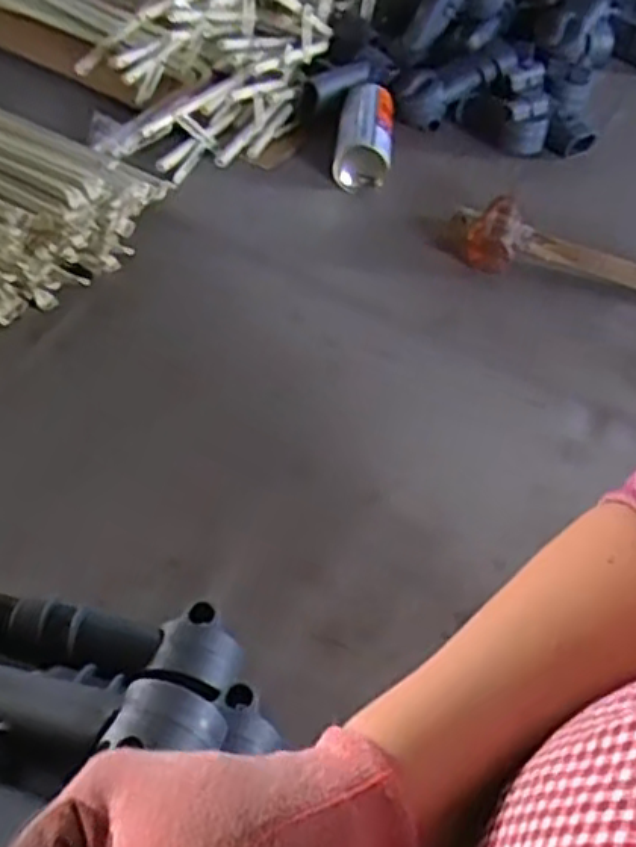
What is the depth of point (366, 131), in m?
1.064
